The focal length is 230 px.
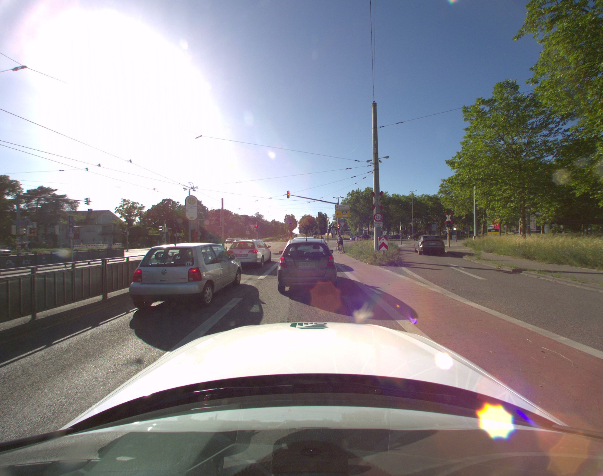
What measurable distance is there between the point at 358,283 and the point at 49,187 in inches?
3921

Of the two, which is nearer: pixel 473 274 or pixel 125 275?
pixel 125 275

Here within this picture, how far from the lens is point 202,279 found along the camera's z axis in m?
4.92

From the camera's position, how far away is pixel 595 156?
35.3 feet

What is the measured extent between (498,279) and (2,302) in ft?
40.7

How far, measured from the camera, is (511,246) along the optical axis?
46.6 ft

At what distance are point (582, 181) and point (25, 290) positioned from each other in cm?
3351

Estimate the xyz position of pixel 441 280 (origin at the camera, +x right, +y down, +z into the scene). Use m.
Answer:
(4.71, 1.51, 7.83)

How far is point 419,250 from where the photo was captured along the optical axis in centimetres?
1872

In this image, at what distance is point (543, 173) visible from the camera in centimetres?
1814

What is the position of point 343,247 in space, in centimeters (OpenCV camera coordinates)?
(359, 101, 2117)

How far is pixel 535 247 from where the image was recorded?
40.8ft

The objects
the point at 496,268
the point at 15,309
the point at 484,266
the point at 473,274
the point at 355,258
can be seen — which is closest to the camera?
the point at 15,309

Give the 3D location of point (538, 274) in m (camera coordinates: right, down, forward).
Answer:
(8.81, 1.41, 8.55)

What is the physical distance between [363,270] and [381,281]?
272 centimetres

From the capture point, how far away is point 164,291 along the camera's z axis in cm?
471

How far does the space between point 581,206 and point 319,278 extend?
59.2 meters

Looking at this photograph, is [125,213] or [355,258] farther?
[125,213]

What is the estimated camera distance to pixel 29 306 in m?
4.11

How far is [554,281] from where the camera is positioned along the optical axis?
754 cm

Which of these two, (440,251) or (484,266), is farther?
(440,251)

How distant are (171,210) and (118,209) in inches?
508

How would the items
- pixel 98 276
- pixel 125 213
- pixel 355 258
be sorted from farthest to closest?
pixel 125 213
pixel 355 258
pixel 98 276
